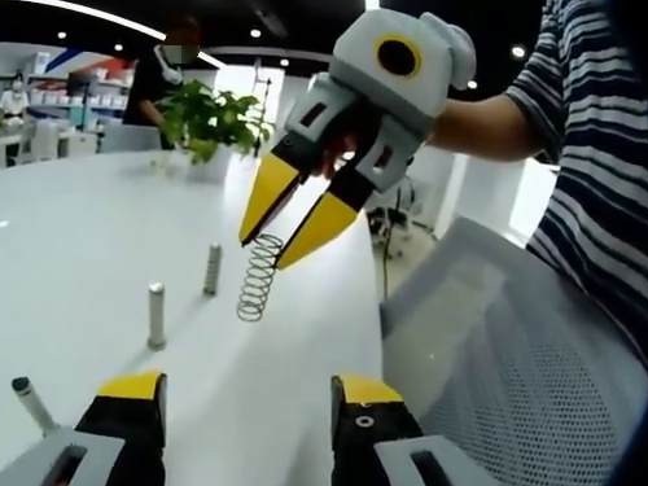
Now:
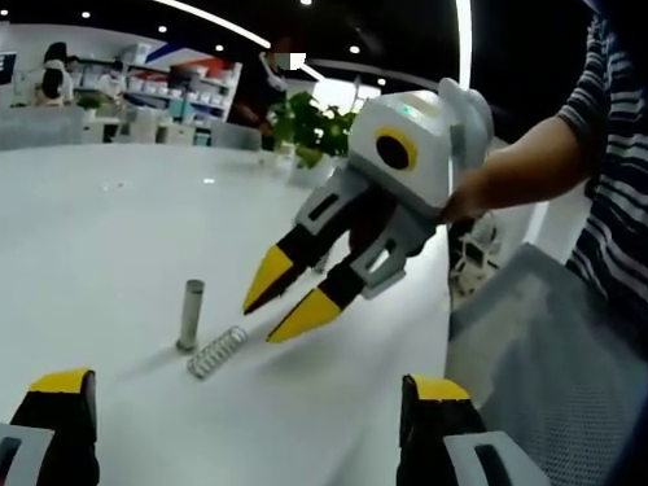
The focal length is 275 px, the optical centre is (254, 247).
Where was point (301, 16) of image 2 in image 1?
[200, 5]
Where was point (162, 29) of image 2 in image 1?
[61, 34]
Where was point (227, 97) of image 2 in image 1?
[126, 97]
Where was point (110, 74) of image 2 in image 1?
[12, 89]
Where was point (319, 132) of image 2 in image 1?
[213, 121]
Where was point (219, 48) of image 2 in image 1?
[118, 47]
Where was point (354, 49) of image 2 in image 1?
[255, 33]
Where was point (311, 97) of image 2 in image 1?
[203, 86]
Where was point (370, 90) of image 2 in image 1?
[271, 71]
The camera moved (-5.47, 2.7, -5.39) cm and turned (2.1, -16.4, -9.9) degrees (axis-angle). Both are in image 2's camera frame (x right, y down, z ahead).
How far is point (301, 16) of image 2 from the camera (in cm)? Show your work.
Match in image 1: (200, 5)
Lens distortion: too large to triangulate
Estimated depth ≈ 294.7 cm
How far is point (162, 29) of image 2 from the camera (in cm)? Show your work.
Match in image 1: (61, 34)
Lens distortion: too large to triangulate
Estimated depth ≈ 339.3 cm
